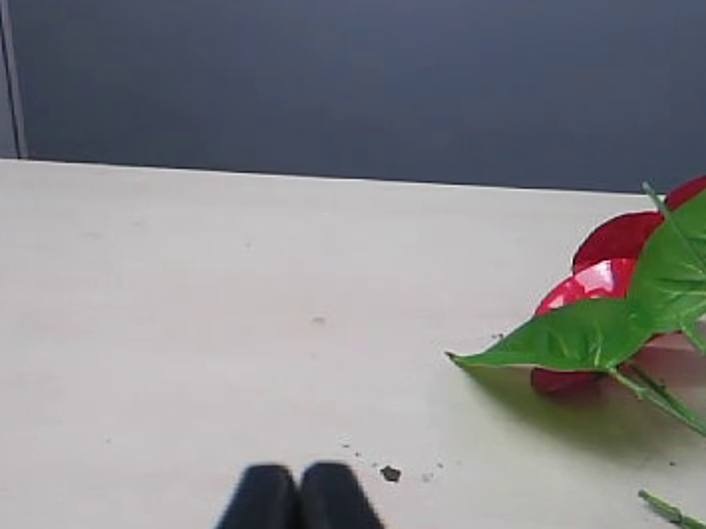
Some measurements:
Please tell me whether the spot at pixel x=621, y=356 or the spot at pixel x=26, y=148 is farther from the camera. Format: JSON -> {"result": "spot at pixel x=26, y=148"}
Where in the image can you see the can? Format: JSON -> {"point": null}
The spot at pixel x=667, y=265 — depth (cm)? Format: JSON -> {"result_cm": 44.8}
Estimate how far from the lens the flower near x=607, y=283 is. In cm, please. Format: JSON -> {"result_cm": 48.5}
